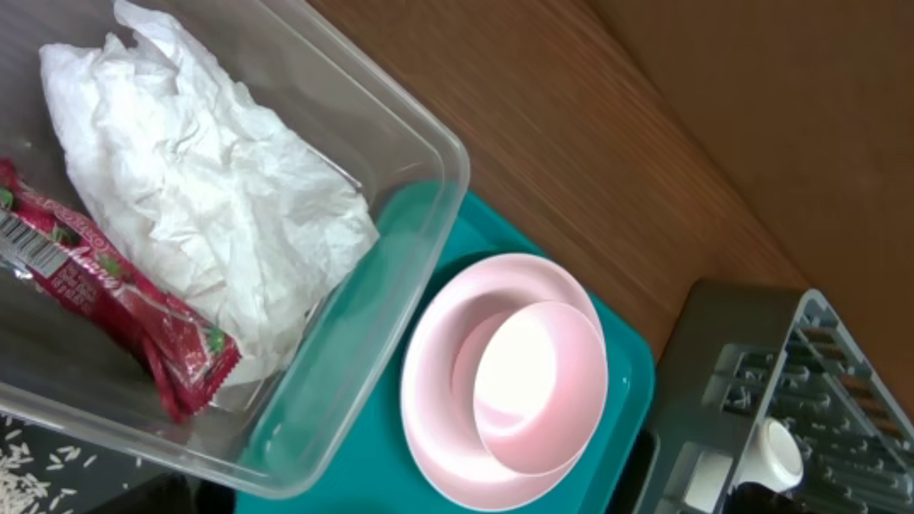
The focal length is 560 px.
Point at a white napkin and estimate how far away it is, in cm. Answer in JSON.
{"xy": [218, 201], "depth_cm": 27.1}
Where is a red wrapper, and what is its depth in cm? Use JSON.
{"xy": [57, 244], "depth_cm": 23.4}
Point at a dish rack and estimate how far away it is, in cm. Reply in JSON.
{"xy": [763, 359], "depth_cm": 45.5}
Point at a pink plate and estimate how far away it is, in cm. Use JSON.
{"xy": [518, 279], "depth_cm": 40.8}
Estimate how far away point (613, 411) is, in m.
0.49
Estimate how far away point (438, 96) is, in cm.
38.0
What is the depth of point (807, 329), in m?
0.51
